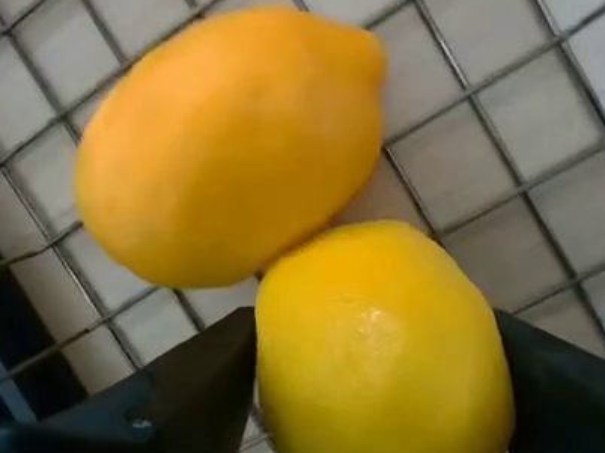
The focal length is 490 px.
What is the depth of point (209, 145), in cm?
8.8
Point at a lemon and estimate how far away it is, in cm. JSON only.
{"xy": [381, 367], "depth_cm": 7.6}
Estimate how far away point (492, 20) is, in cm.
12.1
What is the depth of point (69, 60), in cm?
14.0
